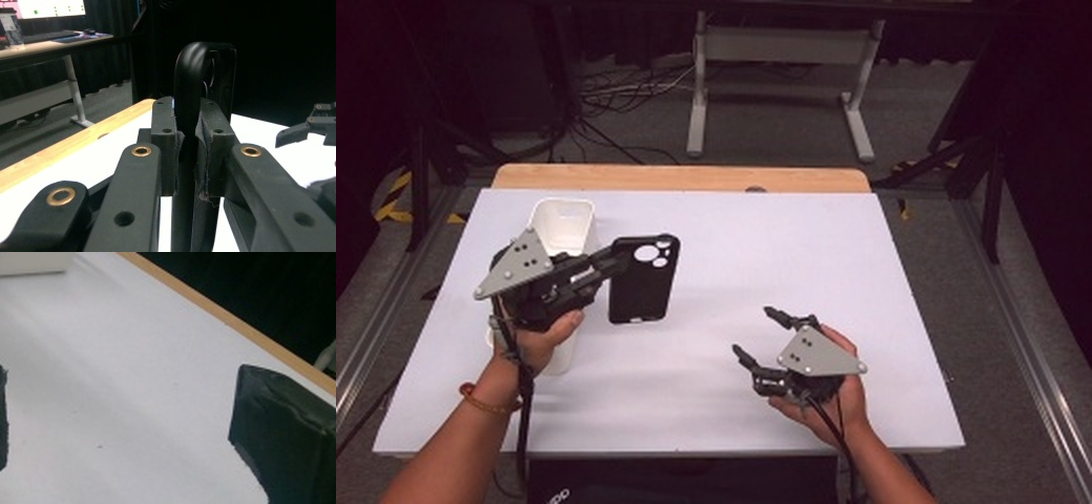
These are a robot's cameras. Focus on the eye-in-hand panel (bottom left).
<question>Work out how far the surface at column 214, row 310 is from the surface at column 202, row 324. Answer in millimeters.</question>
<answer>121mm</answer>
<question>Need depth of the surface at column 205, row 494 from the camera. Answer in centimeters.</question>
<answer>25.4cm</answer>
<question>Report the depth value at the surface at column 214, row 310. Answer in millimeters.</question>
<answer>572mm</answer>
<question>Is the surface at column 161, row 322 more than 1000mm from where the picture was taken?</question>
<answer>nope</answer>
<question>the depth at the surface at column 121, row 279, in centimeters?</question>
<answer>47.7cm</answer>
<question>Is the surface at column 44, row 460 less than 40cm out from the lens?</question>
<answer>yep</answer>
